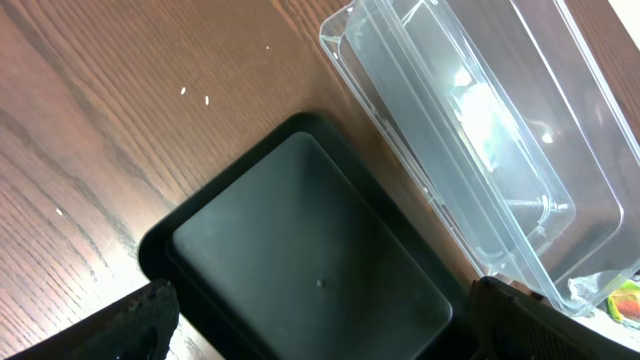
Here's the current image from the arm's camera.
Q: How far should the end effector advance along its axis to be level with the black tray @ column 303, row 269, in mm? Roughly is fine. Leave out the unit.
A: 164
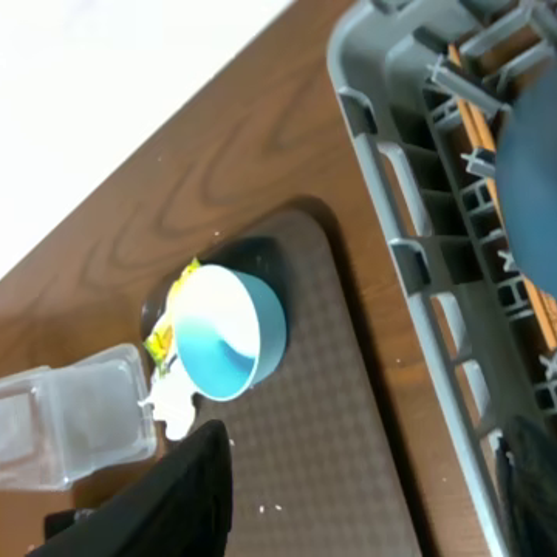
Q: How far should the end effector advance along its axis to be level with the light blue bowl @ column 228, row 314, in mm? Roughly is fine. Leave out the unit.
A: 356
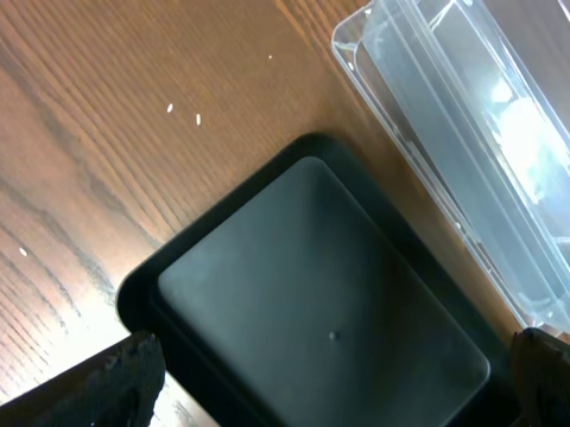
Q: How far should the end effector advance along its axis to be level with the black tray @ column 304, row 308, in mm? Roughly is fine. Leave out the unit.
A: 167
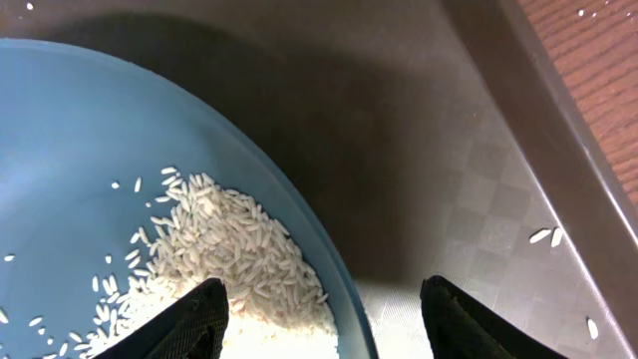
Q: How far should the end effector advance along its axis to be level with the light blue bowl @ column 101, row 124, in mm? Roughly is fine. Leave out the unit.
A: 44
